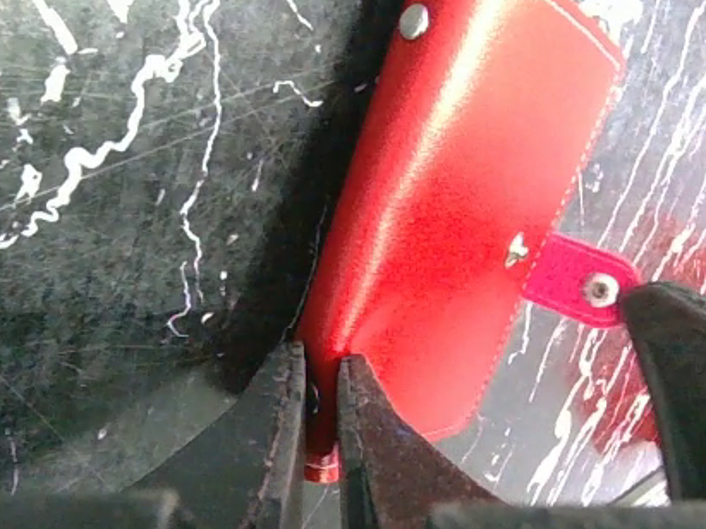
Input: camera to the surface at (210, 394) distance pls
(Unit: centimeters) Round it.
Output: About 16 centimeters.
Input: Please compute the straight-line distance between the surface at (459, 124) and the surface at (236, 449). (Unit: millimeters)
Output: They're about 76 millimeters apart.
